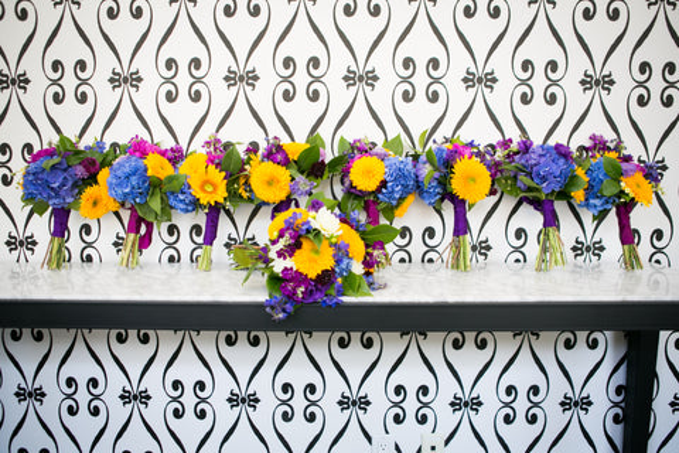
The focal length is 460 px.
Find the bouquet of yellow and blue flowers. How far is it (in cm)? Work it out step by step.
Location: (67, 187)
Endpoints: (47, 266), (78, 145)
Apparent size = sqrt((78 - 47)**2 + (266 - 145)**2) = 125 px
Real size ~ 34.0 cm
Depth = focal length * real size / apparent size = 460 * 34.0 / 125 = 125.1 cm
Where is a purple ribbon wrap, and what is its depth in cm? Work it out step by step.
Location: (624, 222)
Endpoints: (623, 203), (627, 244)
Apparent size = sqrt((627 - 623)**2 + (244 - 203)**2) = 41 px
Real size ~ 11.7 cm
Depth = focal length * real size / apparent size = 460 * 11.7 / 41 = 131.3 cm
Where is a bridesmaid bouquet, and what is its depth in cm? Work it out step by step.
Location: (617, 188)
Endpoints: (601, 136), (637, 268)
Apparent size = sqrt((637 - 601)**2 + (268 - 136)**2) = 137 px
Real size ~ 37.3 cm
Depth = focal length * real size / apparent size = 460 * 37.3 / 137 = 125.2 cm
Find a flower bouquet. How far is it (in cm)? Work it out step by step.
Location: (310, 258)
Endpoints: (245, 278), (396, 232)
Apparent size = sqrt((396 - 245)**2 + (278 - 232)**2) = 158 px
Real size ~ 33.9 cm
Depth = focal length * real size / apparent size = 460 * 33.9 / 158 = 98.7 cm
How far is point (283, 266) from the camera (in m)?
0.97
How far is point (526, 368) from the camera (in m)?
1.35
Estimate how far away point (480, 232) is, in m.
1.36
